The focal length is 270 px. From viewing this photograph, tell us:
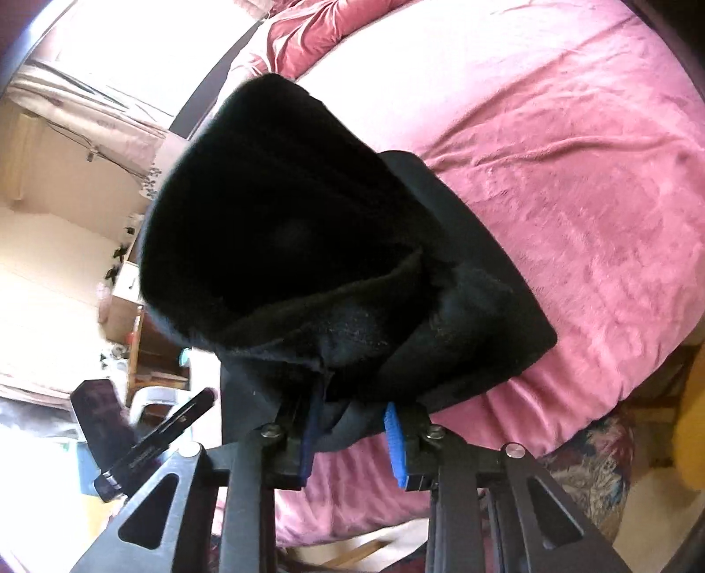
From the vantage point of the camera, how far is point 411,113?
0.262m

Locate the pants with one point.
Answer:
(308, 246)

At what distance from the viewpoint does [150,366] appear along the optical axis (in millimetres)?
1283

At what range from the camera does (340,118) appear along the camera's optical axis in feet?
1.210

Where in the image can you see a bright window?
(110,57)

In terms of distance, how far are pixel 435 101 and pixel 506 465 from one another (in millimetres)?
343

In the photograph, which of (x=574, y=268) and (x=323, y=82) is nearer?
(x=574, y=268)

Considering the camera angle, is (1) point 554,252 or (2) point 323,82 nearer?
(1) point 554,252

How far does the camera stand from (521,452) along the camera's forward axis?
0.062m

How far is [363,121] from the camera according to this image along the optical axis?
0.321m

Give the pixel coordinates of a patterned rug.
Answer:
[591, 475]

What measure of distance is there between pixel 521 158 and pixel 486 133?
5.0cm

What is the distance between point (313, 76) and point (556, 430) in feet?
3.173

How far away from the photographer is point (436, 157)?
22.4 centimetres

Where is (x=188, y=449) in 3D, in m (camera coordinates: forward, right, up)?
(0.064, -0.050, -0.045)

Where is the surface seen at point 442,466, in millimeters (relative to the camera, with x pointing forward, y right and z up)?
(61, 25, -44)

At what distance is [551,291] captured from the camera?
0.453 feet

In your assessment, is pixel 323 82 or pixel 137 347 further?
pixel 137 347

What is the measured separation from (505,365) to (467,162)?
17.4 cm

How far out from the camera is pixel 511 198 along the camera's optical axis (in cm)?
17.0
